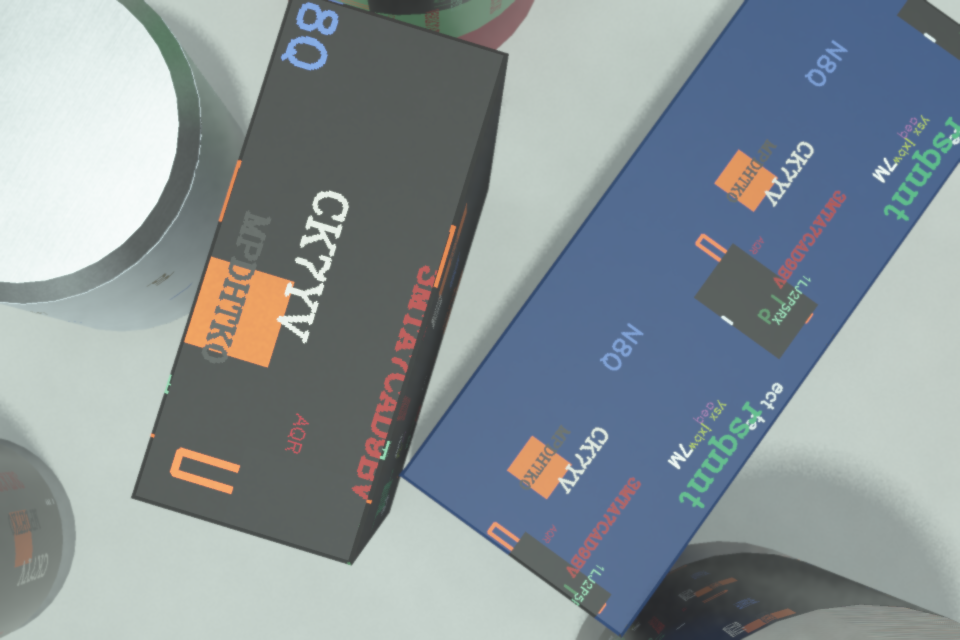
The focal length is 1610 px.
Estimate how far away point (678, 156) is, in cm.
35.7
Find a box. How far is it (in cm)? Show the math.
Pixel: (328, 281)
Edge pixels: (251, 534), (407, 23)
Apparent span = √((407 - 251)² + (534 - 23)²) = 534 px
Real span ≈ 9.2 cm
Depth = focal length × real span / apparent span = 1610 × 9.2 / 534 = 27.7 cm
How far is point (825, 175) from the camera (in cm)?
35.7
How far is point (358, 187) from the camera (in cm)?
27.8
